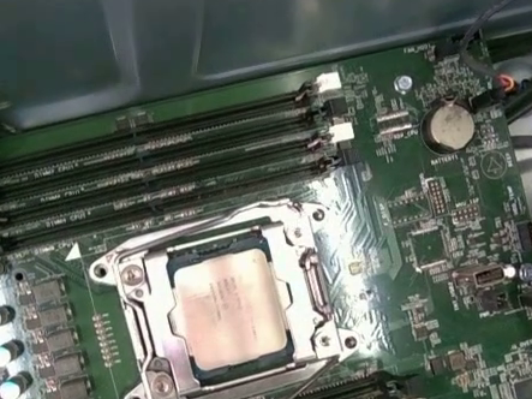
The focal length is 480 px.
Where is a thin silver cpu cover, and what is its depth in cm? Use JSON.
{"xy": [228, 313], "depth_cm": 19.2}
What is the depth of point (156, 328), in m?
0.192
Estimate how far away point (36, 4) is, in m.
0.118
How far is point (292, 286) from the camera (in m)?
0.196
